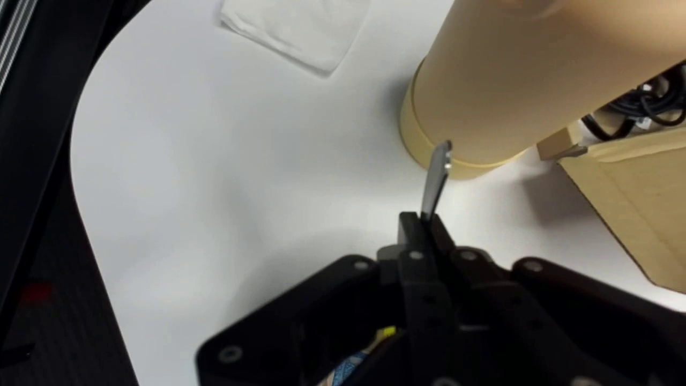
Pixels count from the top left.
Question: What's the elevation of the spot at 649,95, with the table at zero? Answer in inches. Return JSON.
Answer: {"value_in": 0.9}

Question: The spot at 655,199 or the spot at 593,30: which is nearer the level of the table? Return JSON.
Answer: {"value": "spot at 655,199"}

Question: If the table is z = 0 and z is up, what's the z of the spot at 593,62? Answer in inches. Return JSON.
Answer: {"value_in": 7.0}

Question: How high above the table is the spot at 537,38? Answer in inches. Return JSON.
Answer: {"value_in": 7.0}

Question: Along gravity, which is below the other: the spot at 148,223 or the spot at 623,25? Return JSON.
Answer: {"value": "spot at 148,223"}

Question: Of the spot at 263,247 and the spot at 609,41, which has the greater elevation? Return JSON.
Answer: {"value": "spot at 609,41"}

